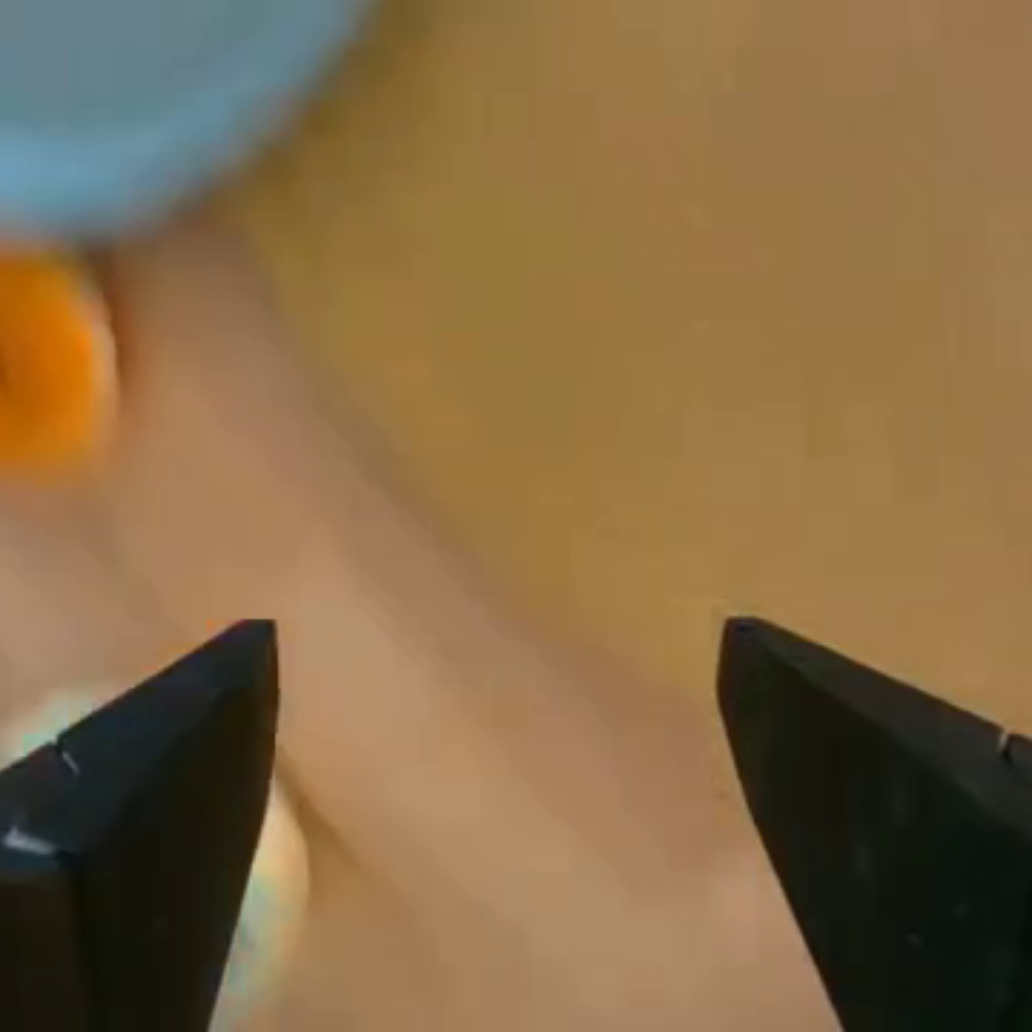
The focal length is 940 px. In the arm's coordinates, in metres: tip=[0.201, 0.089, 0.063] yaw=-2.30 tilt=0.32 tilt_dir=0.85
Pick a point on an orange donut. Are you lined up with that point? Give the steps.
Orange donut: at (10, 362)
Going straight down, the gripper lands at: (606, 490)
Offset right in the picture ~ -0.117 m
Offset up in the picture ~ 0.019 m
Picture right, in the arm's axes = (cos(yaw), sin(yaw)) = (cos(-2.30), sin(-2.30)) = (-0.666, -0.746)
Picture up, in the arm's axes = (-sin(yaw), cos(yaw)) = (0.746, -0.666)
Move = offset right * picture right + offset up * picture up = -0.117 * (-0.666, -0.746) + 0.019 * (0.746, -0.666) = (0.092, 0.075) m
New position = tip + move = (0.201, 0.089) + (0.092, 0.075) = (0.293, 0.164) m
Length of the move = sqrt(0.092**2 + 0.075**2) = 0.119 m
Lined up (within 0.02 m)? 0.119 >= 0.02, so no
